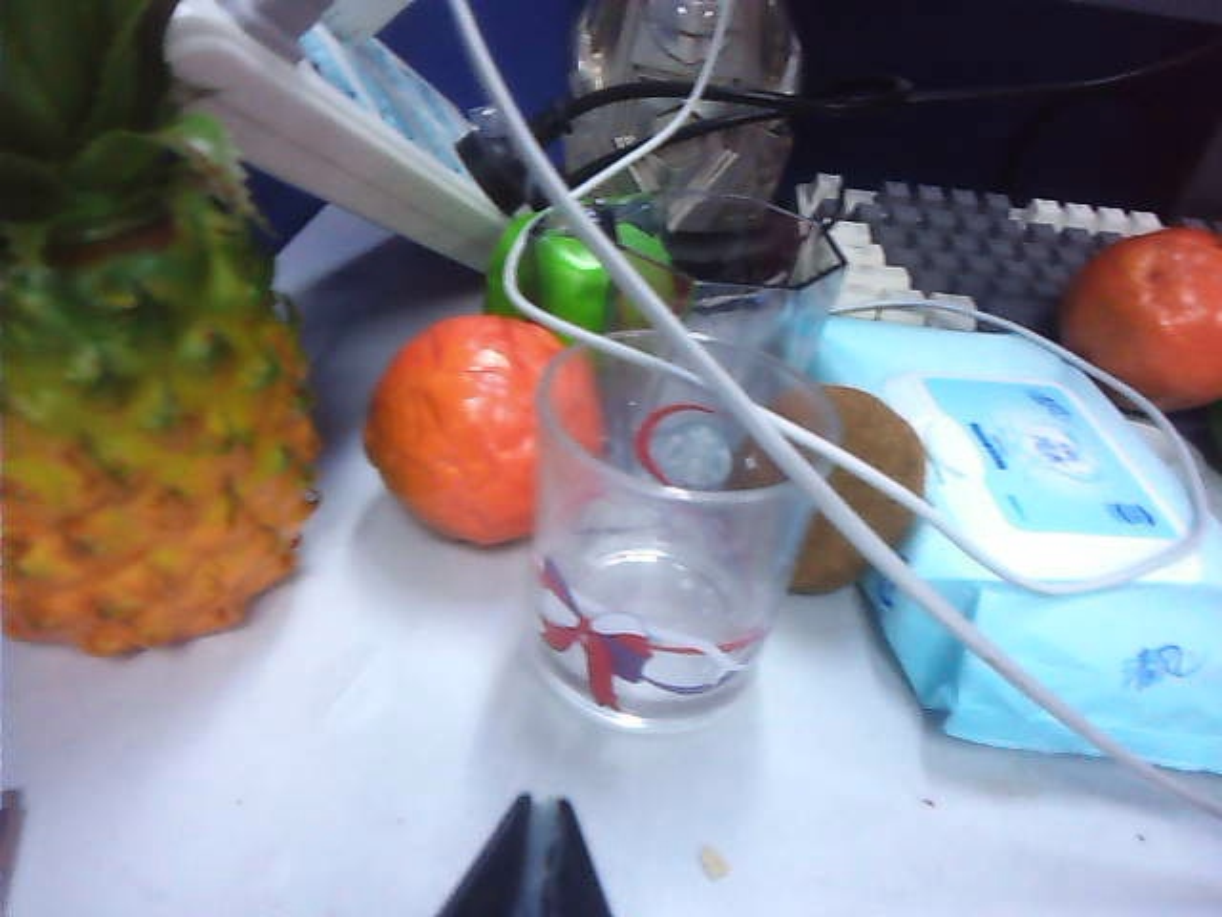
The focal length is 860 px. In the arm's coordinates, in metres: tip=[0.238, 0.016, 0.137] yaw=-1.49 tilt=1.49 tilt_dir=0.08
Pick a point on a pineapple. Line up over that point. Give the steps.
Pineapple: at (134, 383)
Spot straight below the gripper: below the picture
Gap right in the picture ≈ -0.104 m
Gap up in the picture ≈ 0.116 m
Picture right, in the arm's axes = (cos(yaw), sin(yaw)) = (cos(-1.49), sin(-1.49)) = (0.081, -0.997)
Picture up, in the arm's axes = (-sin(yaw), cos(yaw)) = (0.997, 0.081)
Move = gap right × picture right + gap up × picture up = -0.104 × (0.081, -0.997) + 0.116 × (0.997, 0.081) = (0.107, 0.113) m
Goal = tip + move = (0.238, 0.016) + (0.107, 0.113) = (0.345, 0.129) m
Length of the move = √(0.107² + 0.113²) = 0.156 m
Lined up to begin with (within 0.02 m)? 0.156 ≥ 0.02, so no
